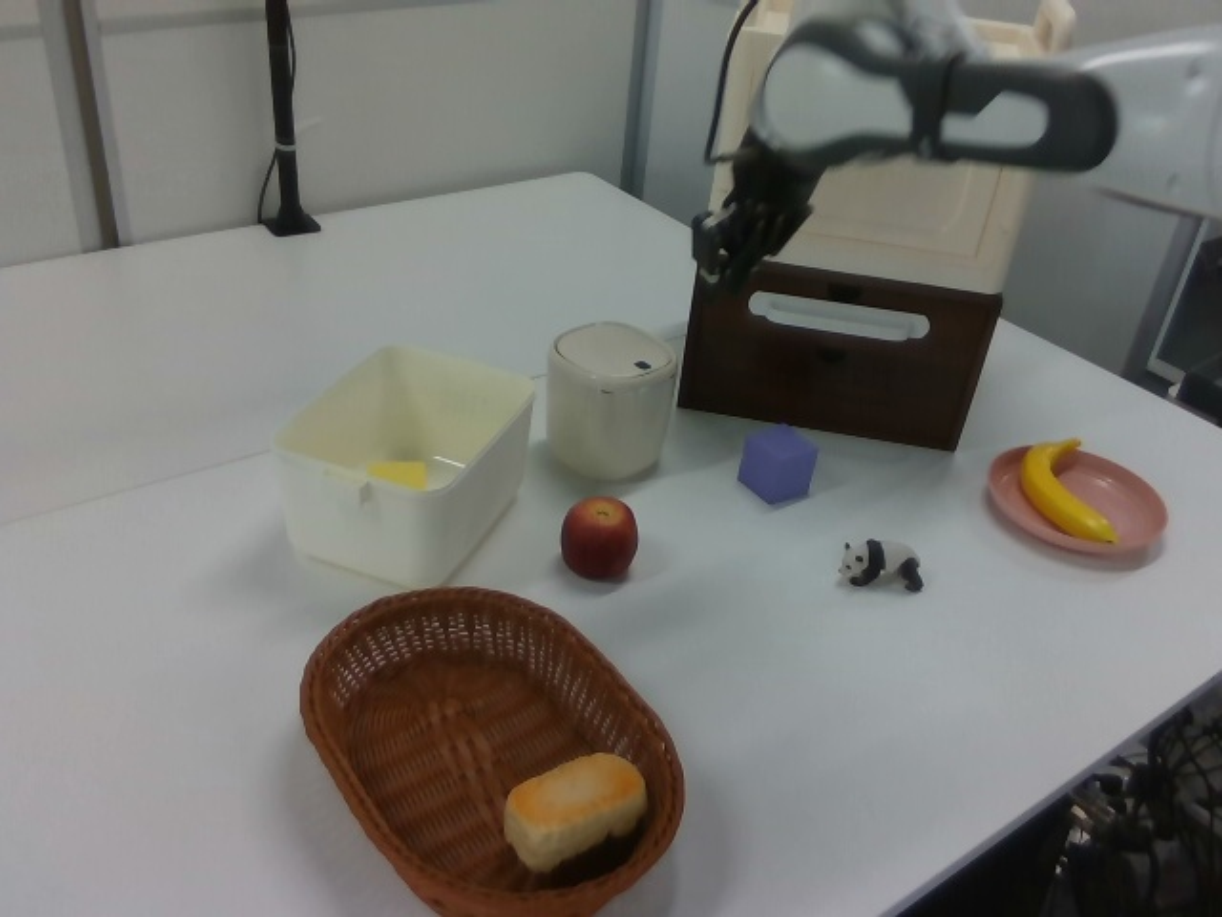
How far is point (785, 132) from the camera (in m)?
0.80
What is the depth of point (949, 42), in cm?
82.6
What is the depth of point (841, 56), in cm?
76.7
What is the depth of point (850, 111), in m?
0.76
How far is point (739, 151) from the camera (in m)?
0.99
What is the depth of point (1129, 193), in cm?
68.9
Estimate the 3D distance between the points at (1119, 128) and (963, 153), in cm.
9.2
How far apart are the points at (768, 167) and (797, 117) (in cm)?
17.3
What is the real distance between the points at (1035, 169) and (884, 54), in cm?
15.1
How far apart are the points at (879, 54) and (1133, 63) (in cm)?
16.9
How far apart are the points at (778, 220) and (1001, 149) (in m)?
0.34
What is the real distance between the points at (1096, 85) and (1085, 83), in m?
0.006
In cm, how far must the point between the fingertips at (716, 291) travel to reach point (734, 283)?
1.8
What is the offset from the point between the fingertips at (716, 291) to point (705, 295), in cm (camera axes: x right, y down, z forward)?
-1.3, 0.7, -2.4
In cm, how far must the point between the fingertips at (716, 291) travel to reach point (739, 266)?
3.3
